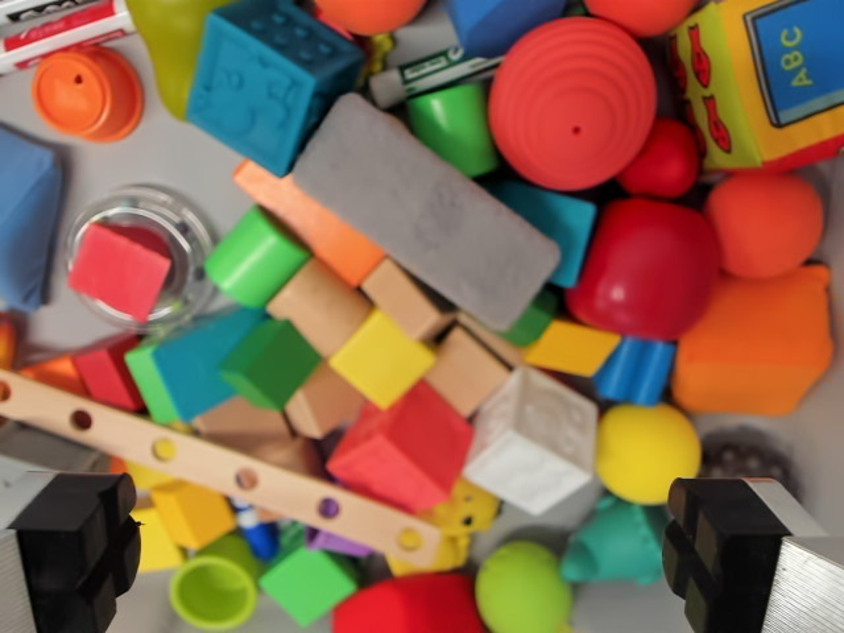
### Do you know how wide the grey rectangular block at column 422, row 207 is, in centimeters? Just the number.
5.1

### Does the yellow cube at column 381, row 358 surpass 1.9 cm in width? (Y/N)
Y

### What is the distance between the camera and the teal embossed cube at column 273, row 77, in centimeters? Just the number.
29.0

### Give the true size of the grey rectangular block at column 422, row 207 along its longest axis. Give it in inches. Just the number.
5.1

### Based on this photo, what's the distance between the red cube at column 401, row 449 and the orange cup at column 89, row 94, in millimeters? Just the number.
243

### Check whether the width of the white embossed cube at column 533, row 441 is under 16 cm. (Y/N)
Y

